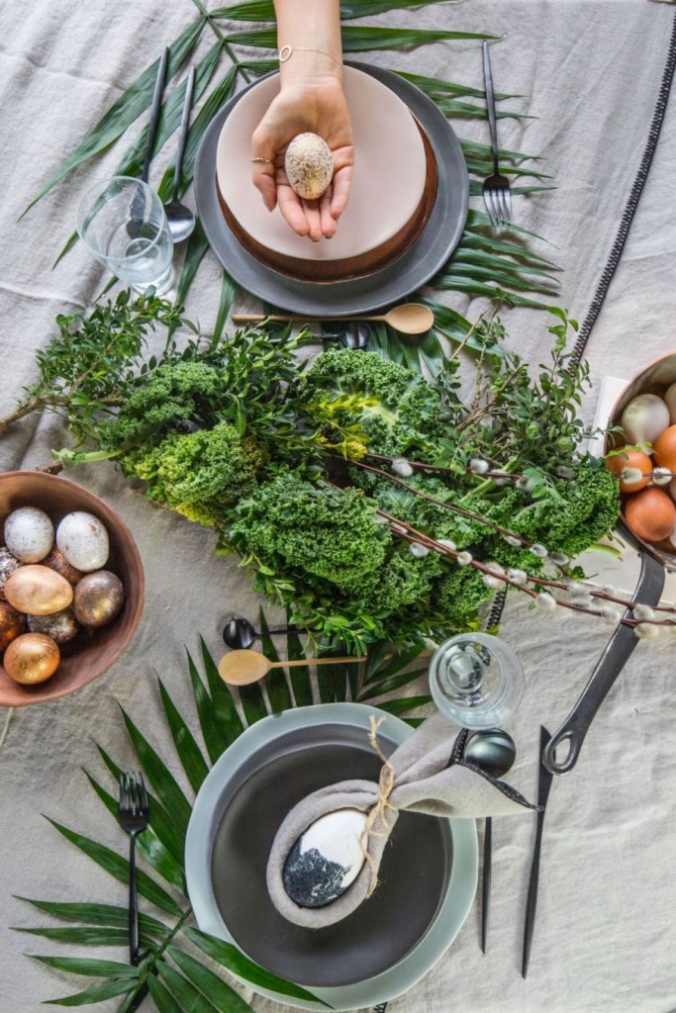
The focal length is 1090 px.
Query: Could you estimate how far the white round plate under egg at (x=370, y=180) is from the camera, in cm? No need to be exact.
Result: approximately 101 cm
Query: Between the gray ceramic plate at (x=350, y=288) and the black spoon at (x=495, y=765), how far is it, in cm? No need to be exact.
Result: approximately 46 cm
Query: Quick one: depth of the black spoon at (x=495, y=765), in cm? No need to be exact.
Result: approximately 98 cm
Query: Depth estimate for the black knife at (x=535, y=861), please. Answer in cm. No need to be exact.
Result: approximately 104 cm
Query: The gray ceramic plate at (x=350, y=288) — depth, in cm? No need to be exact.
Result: approximately 102 cm
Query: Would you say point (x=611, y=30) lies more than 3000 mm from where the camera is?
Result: no
